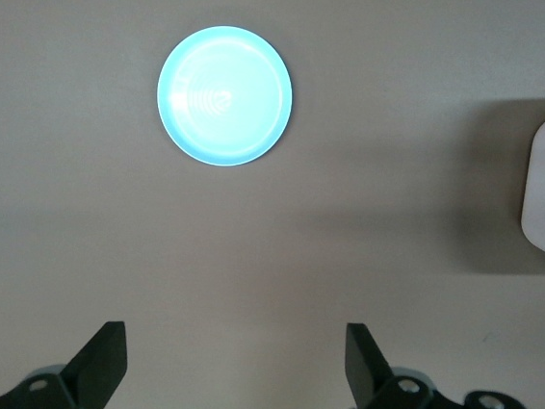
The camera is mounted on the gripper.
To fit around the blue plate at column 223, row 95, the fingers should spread 187 mm.
